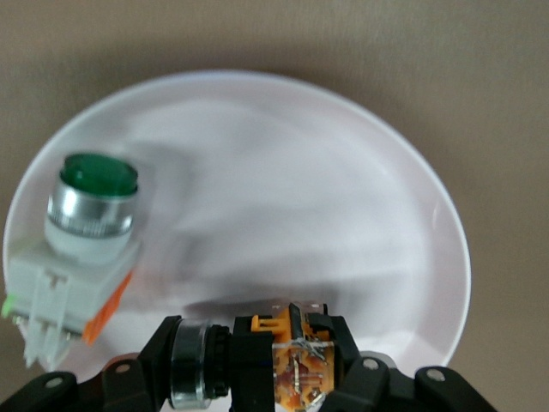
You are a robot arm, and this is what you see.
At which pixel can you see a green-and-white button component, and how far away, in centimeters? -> (82, 231), 11.2 centimeters
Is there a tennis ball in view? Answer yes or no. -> no
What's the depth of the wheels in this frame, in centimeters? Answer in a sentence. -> No wheels in view, so I can't say.
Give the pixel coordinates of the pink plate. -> (327, 189)
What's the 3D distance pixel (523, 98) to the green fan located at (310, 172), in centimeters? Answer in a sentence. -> This image doesn't seem to have a green fan in it.
